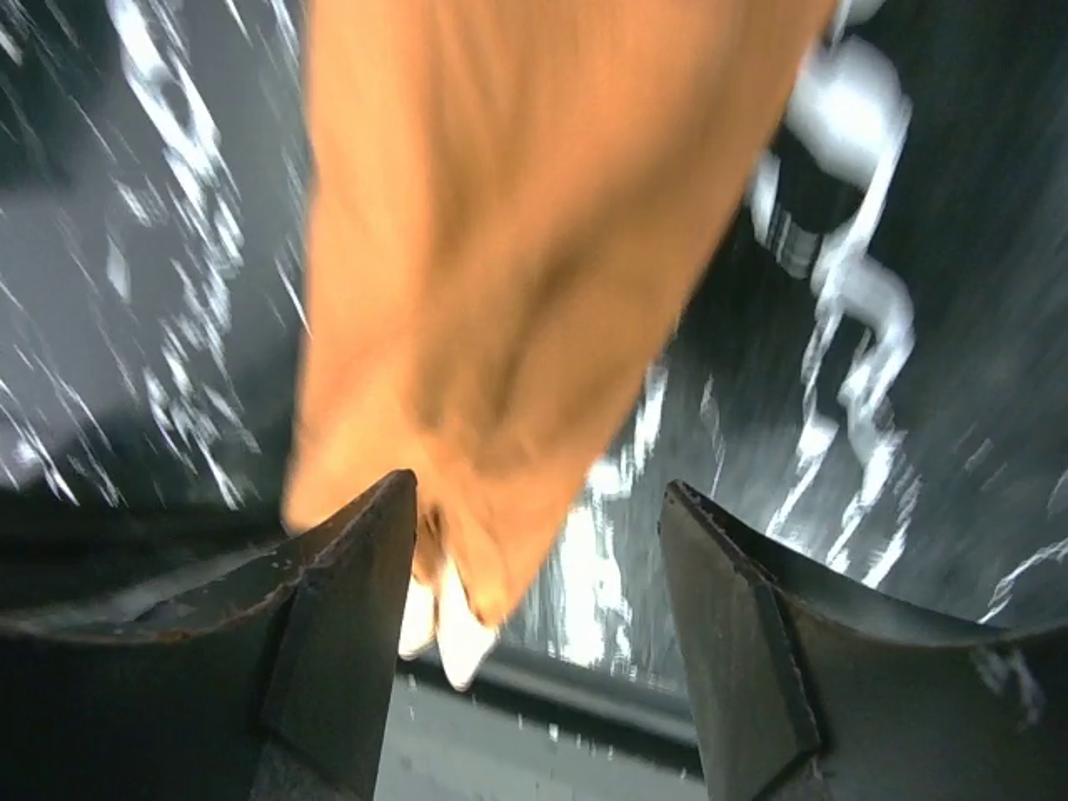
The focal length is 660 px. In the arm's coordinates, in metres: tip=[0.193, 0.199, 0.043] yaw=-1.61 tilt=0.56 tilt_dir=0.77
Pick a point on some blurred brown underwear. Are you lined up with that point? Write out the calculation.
Blurred brown underwear: pixel (519, 251)
Where the gripper would land: (563, 454)
Gap right in the image ~ -0.013 m
Gap up in the image ~ 0.049 m
Image right, in the arm's axes = (cos(yaw), sin(yaw)) = (cos(-1.61), sin(-1.61)) = (-0.039, -0.999)
Image up, in the arm's axes = (-sin(yaw), cos(yaw)) = (0.999, -0.039)
Move = gap right * image right + gap up * image up = -0.013 * (-0.039, -0.999) + 0.049 * (0.999, -0.039) = (0.049, 0.011) m
Goal = tip + move = (0.193, 0.199) + (0.049, 0.011) = (0.242, 0.210) m
Distance to move = sqrt(0.049**2 + 0.011**2) = 0.050 m
Lined up (within 0.02 m)? 0.050 >= 0.02, so no
